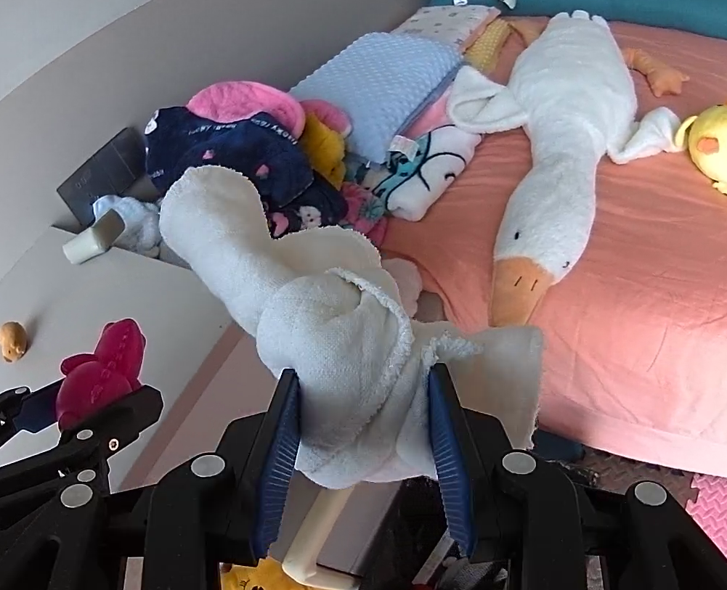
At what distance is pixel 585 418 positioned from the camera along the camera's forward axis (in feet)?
2.421

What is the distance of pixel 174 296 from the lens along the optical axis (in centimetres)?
36.5

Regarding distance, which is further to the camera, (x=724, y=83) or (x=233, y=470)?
(x=724, y=83)

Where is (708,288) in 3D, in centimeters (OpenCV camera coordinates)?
(51.2, -0.1, 51.7)

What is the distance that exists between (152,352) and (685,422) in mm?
790

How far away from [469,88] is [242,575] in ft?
3.589

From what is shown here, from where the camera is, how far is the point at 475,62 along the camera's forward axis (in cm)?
104.3

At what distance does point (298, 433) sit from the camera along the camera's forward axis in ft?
0.381

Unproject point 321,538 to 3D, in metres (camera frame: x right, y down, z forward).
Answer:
(-0.053, 0.311, 0.507)

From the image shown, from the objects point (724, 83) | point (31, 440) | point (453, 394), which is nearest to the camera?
point (453, 394)

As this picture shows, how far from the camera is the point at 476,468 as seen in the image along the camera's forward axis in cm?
7.9

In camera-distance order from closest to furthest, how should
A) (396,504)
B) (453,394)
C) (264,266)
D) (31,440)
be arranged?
(453,394)
(264,266)
(31,440)
(396,504)

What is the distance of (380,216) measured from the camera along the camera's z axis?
2.371 ft

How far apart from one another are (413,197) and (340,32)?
0.687 metres

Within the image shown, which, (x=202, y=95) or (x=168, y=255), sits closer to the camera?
(x=168, y=255)

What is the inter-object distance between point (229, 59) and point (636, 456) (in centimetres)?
118.0

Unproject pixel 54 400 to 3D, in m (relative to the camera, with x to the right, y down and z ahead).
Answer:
(-0.149, 0.053, 0.173)

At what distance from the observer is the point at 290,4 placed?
2.963 feet

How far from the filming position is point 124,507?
0.230 feet

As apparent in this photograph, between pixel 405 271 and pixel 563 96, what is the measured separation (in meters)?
0.434

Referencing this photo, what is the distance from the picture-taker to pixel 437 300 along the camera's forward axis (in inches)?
27.54

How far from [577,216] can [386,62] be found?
54.8 centimetres

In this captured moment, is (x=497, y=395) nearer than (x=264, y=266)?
Yes
